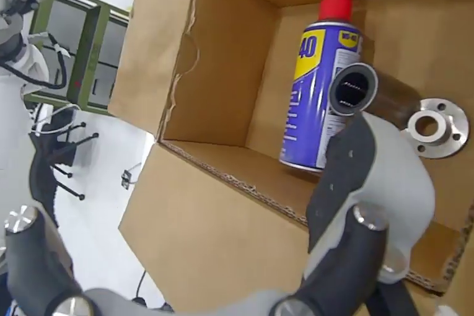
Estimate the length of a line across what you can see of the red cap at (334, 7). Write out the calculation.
True size: about 3.6 cm
Endpoints: (319, 7), (352, 8)
Apparent size = sqrt((352 - 319)^2 + (8 - 7)^2) = 33 px
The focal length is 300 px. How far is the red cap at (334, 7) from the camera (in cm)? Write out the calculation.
Distance = focal length * true size / apparent size = 300 * 3.6 / 33 = 32.7 cm
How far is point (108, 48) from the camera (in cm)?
183.1
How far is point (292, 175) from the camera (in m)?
0.32
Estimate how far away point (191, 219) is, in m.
0.28
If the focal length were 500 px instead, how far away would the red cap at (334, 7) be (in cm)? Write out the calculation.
Distance = focal length * true size / apparent size = 500 * 3.6 / 33 = 54.5 cm
